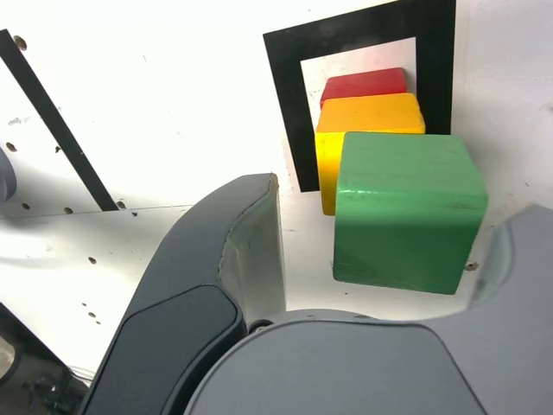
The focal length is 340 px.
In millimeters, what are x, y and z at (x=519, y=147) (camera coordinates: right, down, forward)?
(141, -35, 192)

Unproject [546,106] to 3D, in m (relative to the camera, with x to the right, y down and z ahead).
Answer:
(0.145, -0.054, 0.177)

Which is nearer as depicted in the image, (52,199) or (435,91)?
(435,91)

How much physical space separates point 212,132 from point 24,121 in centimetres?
16.2

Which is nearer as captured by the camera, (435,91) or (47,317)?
(435,91)

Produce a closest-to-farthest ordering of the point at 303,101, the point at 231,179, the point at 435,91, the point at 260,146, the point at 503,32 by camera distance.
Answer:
the point at 503,32 < the point at 435,91 < the point at 303,101 < the point at 260,146 < the point at 231,179

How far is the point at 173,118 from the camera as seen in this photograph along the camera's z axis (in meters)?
0.234

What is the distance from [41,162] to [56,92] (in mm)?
77

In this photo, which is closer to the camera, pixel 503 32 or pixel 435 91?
pixel 503 32

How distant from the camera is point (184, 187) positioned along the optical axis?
268mm

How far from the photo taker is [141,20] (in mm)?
199

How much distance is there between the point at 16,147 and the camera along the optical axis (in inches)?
11.26

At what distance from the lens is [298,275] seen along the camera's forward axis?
29.8 centimetres

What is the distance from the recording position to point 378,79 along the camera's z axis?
17.2cm

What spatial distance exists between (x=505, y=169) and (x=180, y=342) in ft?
0.704

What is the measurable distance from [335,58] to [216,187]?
0.127 meters

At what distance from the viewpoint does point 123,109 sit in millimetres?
239

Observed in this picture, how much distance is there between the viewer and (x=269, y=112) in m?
0.215

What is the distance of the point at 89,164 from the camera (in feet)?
0.911

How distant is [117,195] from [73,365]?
0.427m

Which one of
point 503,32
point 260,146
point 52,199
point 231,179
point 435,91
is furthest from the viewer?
point 52,199

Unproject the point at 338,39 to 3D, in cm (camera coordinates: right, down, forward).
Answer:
(3.5, -9.1, 18.2)

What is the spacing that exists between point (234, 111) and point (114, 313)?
326 millimetres
